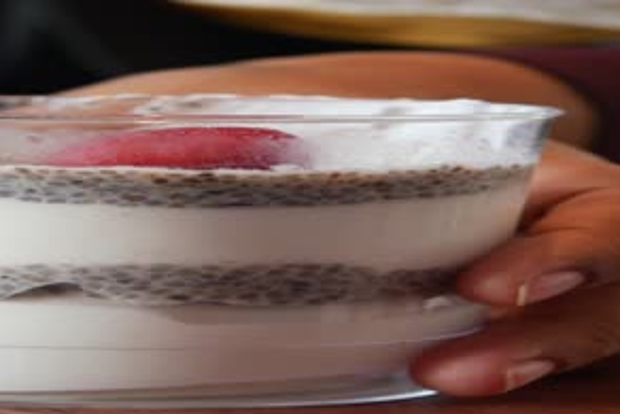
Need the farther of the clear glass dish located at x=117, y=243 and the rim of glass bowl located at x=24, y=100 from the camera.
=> The rim of glass bowl
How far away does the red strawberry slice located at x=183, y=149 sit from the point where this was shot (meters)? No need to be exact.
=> 0.28 m
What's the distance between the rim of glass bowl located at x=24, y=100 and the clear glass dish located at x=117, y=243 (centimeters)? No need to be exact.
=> 6 cm
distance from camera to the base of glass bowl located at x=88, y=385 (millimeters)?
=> 290 mm
